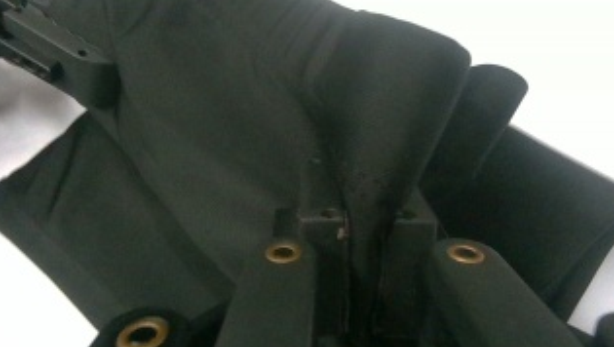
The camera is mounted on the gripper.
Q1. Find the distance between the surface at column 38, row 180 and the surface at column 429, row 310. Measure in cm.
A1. 19.1 cm

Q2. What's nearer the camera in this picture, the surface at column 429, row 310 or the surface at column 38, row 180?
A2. the surface at column 429, row 310

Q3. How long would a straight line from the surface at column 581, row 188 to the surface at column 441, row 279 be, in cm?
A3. 7.8 cm

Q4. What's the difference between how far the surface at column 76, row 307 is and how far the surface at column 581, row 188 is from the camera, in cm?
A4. 4.5 cm

